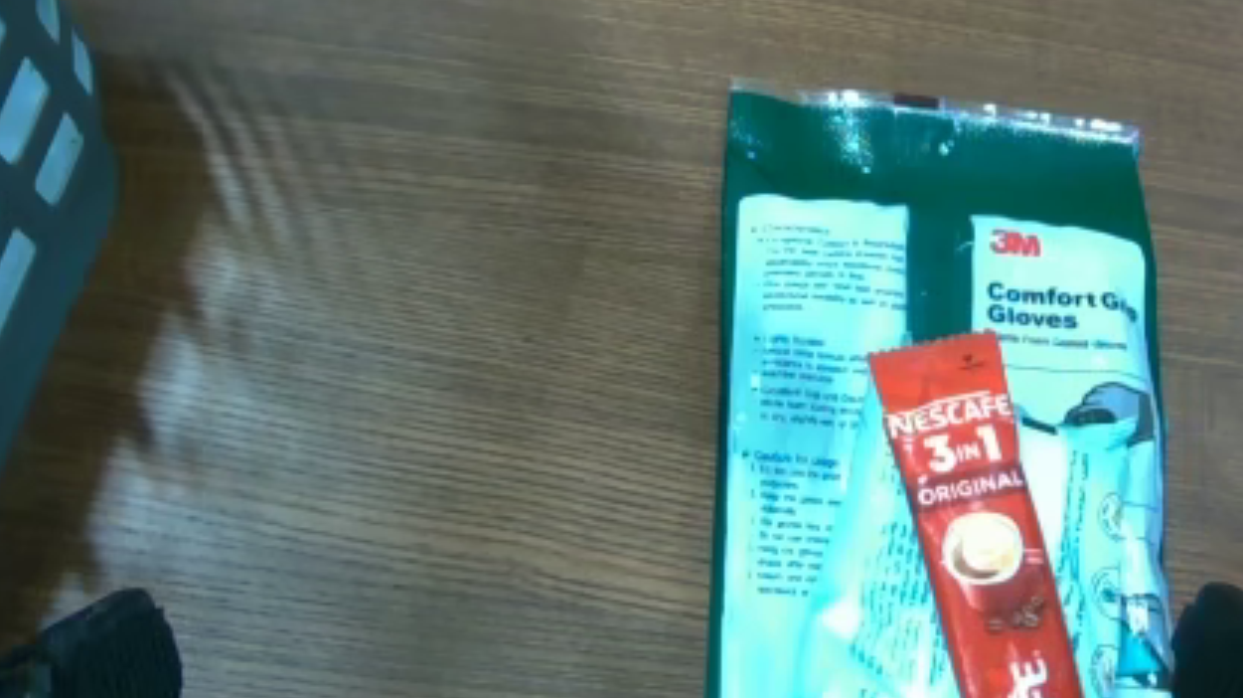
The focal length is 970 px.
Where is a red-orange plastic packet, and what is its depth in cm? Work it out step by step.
Position in the image: (940, 377)
Edges: (939, 605), (1053, 578)
Apparent size = sqrt((1053 - 939)^2 + (605 - 578)^2) = 117 px
Actual size ≈ 2.7 cm
Distance from the camera = focal length * actual size / apparent size = 970 * 2.7 / 117 = 22.4 cm
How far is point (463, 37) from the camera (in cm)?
31.5
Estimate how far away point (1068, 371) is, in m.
0.28
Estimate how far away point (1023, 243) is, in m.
0.29
